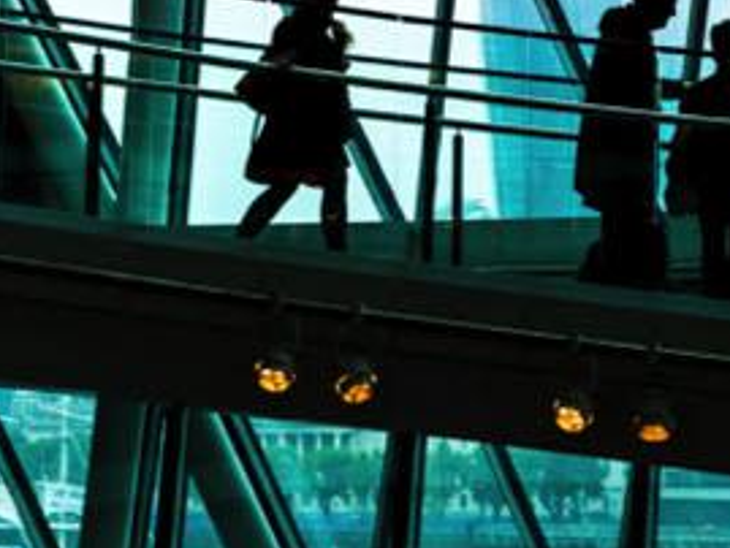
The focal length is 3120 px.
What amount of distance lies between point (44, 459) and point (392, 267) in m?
12.0

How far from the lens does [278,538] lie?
27235 millimetres

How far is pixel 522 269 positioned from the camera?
17769 millimetres

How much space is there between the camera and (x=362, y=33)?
30.4m

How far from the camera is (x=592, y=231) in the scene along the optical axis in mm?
17647

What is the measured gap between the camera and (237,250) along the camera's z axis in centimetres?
1802

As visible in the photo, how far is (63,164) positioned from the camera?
731 inches

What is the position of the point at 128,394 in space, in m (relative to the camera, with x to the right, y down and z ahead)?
(-1.38, 0.71, 18.61)

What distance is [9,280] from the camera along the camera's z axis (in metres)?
18.2

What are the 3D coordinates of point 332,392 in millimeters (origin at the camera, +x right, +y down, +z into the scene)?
(-182, 682, 18221)

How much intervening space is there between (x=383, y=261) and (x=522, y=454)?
9412 millimetres

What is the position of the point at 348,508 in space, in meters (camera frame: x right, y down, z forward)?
(-0.13, 1.99, 26.78)

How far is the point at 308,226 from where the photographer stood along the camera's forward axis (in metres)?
18.1

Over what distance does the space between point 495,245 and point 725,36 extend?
6.32 feet

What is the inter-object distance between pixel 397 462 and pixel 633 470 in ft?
7.01

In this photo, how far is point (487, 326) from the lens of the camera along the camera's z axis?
17.6 metres

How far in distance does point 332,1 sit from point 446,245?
1.70 m
